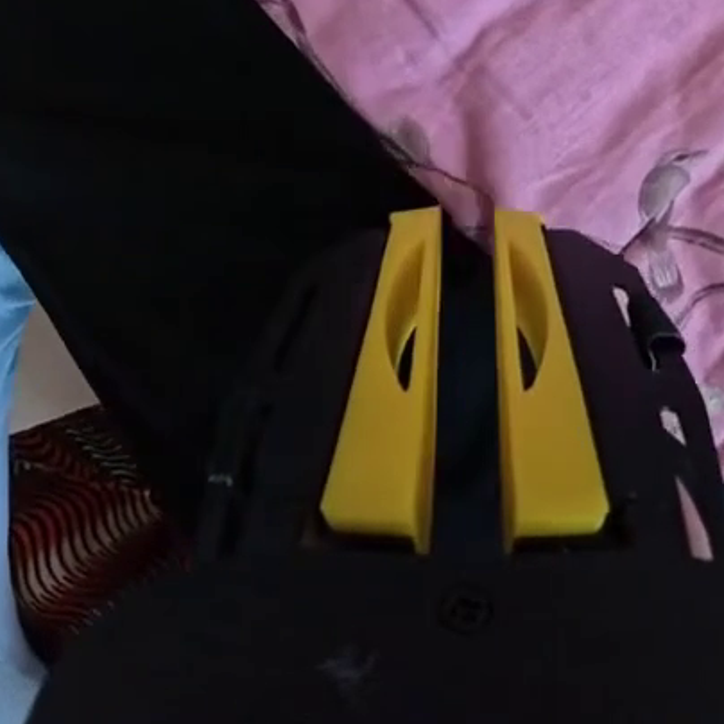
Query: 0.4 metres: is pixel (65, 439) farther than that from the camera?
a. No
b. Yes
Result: b
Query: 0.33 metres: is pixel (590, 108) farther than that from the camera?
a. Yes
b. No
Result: b
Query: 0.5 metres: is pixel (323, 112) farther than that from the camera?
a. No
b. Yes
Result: a
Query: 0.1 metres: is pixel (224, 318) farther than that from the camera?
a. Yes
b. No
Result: a
